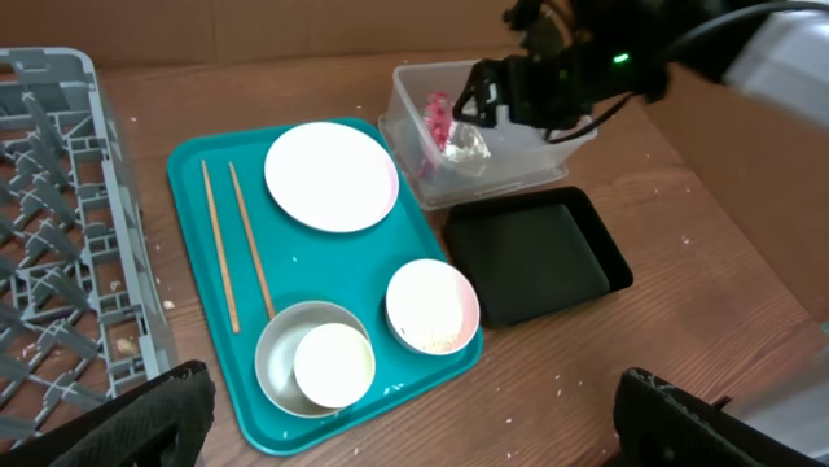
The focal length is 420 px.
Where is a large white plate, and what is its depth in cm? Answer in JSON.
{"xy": [332, 182], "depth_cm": 59.9}
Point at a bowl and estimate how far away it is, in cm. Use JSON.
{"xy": [433, 309], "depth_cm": 53.7}
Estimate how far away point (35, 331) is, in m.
0.408
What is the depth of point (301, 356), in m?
0.394
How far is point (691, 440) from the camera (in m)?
0.071
